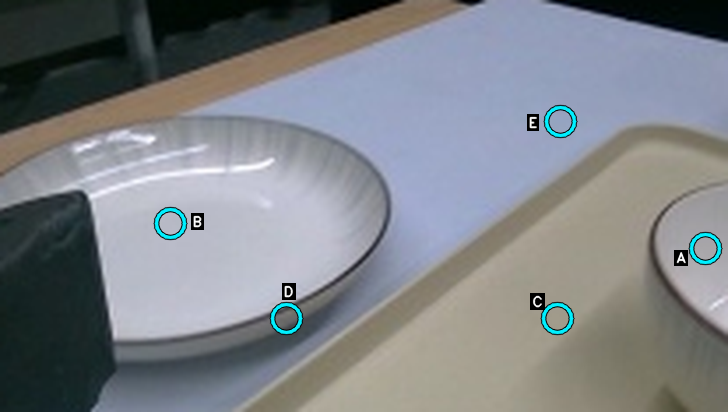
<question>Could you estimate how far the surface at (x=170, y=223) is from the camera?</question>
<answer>375 millimeters</answer>
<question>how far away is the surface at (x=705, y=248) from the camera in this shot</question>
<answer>269 millimeters</answer>
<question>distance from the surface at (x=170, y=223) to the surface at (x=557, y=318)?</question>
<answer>188 millimeters</answer>
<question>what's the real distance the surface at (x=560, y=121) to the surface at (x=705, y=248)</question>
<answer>228 millimeters</answer>
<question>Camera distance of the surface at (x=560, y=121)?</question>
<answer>487 millimeters</answer>
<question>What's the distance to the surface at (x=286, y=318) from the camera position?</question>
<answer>279 millimeters</answer>
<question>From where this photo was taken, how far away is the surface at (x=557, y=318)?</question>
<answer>313 millimeters</answer>
